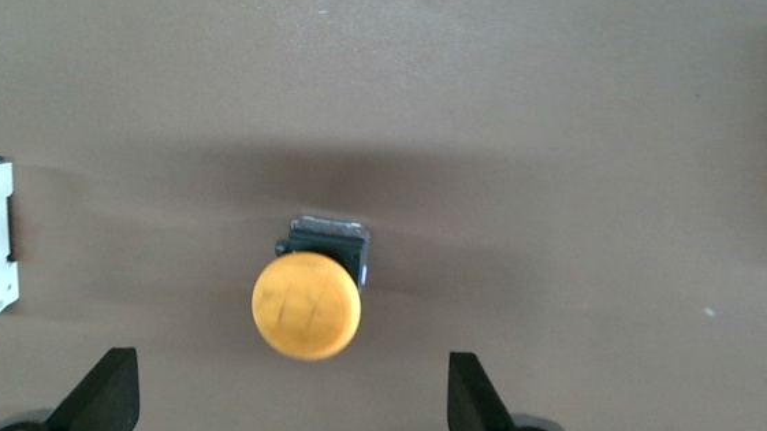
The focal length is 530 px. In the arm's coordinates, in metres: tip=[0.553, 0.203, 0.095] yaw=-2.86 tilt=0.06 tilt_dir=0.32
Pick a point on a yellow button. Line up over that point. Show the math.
Yellow button: pixel (306, 307)
Going straight down, the gripper lands at: (306, 333)
Error right in the image ≈ 0.001 m
Error up in the image ≈ 0.010 m
Image right, in the arm's axes = (cos(yaw), sin(yaw)) = (cos(-2.86), sin(-2.86)) = (-0.961, -0.278)
Image up, in the arm's axes = (-sin(yaw), cos(yaw)) = (0.278, -0.961)
Move = error right · image right + error up · image up = 0.001 · (-0.961, -0.278) + 0.010 · (0.278, -0.961) = (0.002, -0.010) m
New position = tip + move = (0.553, 0.203) + (0.002, -0.010) = (0.555, 0.193) m
Distance to move = √(0.002² + (-0.010)²) = 0.010 m
Lined up to begin with (within 0.02 m)? 0.010 < 0.02, so yes
